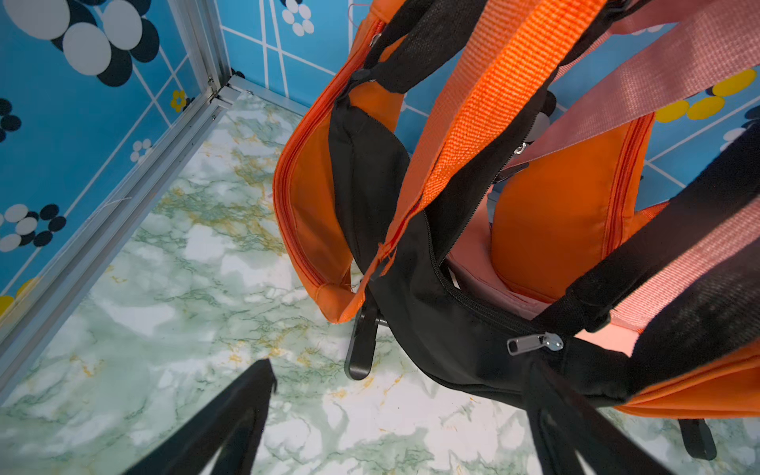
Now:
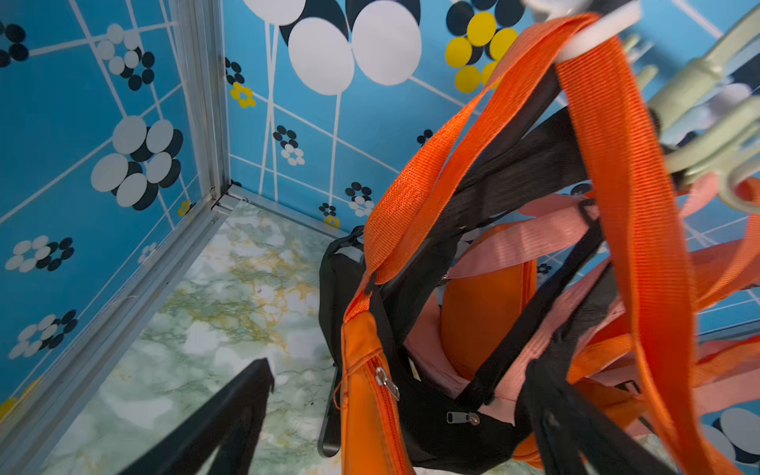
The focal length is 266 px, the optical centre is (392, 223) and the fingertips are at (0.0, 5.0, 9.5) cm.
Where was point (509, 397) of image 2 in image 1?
[628, 324]
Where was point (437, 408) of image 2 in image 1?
[496, 332]
